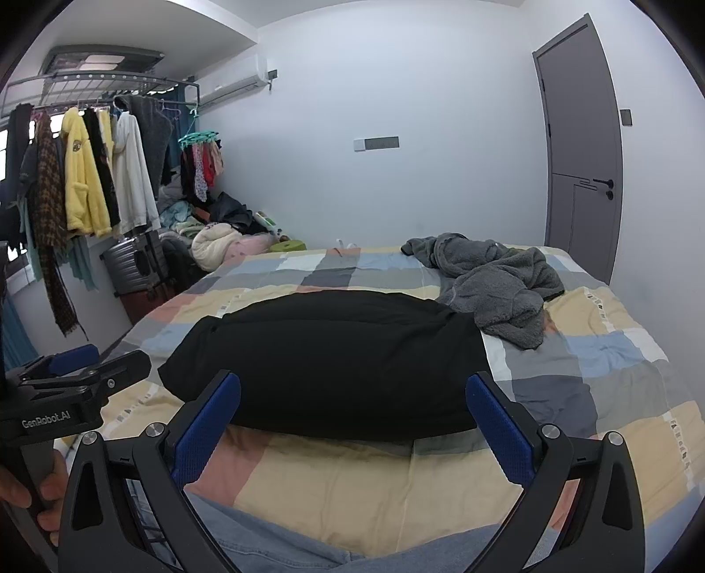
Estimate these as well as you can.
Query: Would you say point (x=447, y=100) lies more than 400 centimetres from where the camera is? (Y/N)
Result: N.
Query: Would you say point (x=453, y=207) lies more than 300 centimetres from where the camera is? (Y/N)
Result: N.
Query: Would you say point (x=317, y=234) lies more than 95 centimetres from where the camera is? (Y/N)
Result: Y.
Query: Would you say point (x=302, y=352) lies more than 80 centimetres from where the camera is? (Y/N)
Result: N.
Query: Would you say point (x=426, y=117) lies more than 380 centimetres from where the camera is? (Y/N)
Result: N.
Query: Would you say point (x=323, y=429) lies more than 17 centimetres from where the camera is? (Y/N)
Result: Y.
